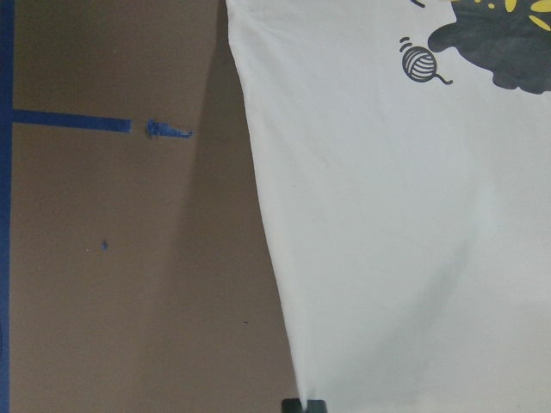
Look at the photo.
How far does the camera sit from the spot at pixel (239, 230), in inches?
It's about 13.1 in away.
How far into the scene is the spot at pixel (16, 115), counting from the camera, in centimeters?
I'd say 29.9 cm.
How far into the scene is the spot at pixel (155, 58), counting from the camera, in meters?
It's roughly 0.309 m from the lens.
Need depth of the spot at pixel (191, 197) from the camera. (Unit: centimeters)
Approximately 32.5 cm.
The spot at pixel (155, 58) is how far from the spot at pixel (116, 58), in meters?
Around 0.029 m, point to point.
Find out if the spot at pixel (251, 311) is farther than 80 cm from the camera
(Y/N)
N
